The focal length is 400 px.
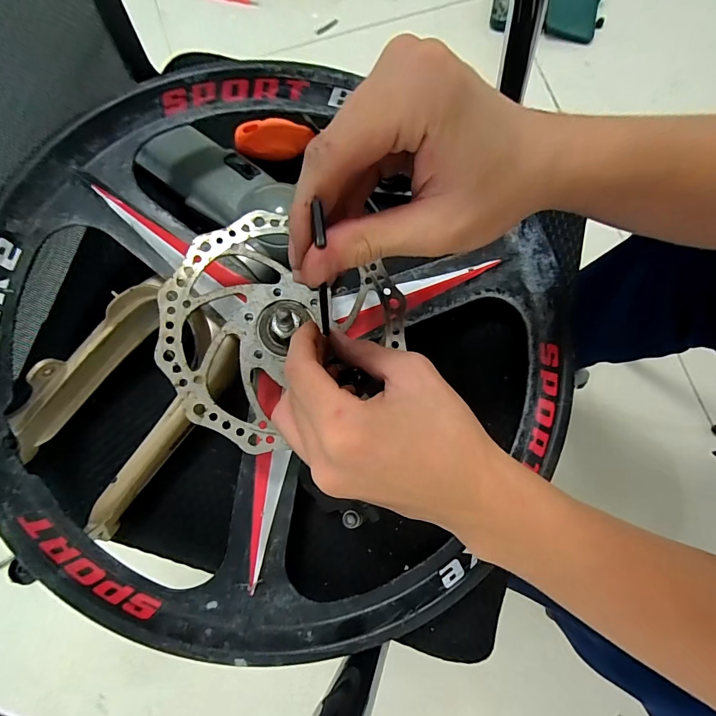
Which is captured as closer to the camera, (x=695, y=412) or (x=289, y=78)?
(x=289, y=78)

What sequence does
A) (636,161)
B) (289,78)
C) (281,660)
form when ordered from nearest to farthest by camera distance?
1. (636,161)
2. (281,660)
3. (289,78)

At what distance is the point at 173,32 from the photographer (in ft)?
3.50

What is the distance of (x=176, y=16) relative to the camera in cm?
104.0

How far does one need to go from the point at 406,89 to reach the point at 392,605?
0.917 ft

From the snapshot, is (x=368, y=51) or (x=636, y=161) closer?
(x=636, y=161)

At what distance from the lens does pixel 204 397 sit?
0.804 ft

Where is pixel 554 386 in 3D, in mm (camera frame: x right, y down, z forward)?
(147, 23, 296)

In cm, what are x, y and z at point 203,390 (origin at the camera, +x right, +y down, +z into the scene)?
(-9.3, 2.1, 24.6)

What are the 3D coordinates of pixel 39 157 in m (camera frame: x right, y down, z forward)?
(-0.209, -0.129, 0.284)

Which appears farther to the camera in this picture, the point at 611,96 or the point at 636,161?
the point at 611,96

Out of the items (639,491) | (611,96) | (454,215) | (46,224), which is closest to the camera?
(454,215)

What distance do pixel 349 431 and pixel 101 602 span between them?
20.5 centimetres

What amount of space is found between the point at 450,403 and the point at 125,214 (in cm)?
25.8

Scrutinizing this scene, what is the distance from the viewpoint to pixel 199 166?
355 mm

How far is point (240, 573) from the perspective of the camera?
0.26 m

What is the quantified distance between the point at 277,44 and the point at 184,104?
976 millimetres

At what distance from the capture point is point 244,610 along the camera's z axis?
25.3cm

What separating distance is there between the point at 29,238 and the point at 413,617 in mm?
362

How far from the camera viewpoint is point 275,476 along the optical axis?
26.9 cm

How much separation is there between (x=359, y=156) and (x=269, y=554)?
0.24 m

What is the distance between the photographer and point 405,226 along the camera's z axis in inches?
6.75

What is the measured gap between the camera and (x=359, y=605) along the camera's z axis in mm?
258
